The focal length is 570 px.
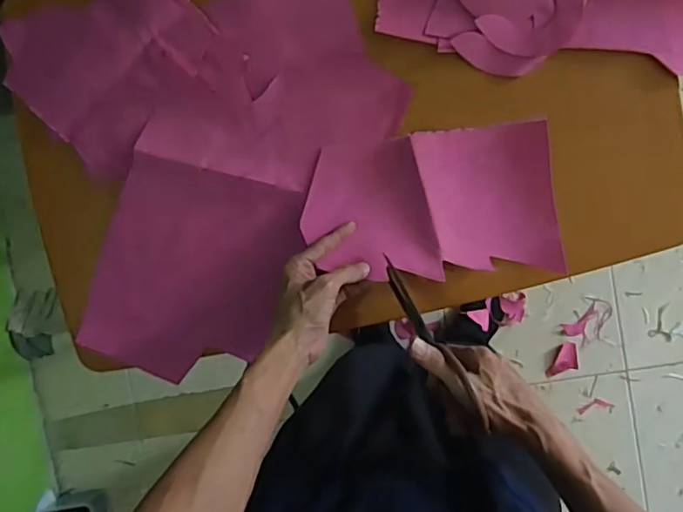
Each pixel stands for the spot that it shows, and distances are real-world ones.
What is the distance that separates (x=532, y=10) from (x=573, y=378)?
968 millimetres

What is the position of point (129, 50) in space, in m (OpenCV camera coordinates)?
(-0.239, -0.231, 0.639)

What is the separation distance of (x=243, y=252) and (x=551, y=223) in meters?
0.349

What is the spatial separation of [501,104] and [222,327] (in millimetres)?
403

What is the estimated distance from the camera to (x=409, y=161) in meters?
0.630

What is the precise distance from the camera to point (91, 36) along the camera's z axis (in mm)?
650

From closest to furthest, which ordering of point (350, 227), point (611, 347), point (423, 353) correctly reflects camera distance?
point (423, 353), point (350, 227), point (611, 347)

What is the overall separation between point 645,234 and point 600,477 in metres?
0.298

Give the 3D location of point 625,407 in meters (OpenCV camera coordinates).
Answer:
(0.664, 0.354, 1.332)

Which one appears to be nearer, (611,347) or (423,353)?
(423,353)

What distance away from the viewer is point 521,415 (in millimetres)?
502

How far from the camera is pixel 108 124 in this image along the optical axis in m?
0.652

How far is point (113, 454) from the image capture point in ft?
4.576

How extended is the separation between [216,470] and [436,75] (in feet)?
1.517

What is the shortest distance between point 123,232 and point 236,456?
0.327 m

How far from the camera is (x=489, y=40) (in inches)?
24.76

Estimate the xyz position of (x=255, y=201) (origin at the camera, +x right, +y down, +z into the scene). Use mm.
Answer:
(-99, -63, 654)

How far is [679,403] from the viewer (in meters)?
1.319

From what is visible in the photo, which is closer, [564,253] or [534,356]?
[564,253]

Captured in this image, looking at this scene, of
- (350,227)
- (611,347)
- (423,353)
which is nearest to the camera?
(423,353)

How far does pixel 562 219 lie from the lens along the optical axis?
63.5 centimetres

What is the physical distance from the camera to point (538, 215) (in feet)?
2.095

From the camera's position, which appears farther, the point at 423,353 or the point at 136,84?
the point at 136,84
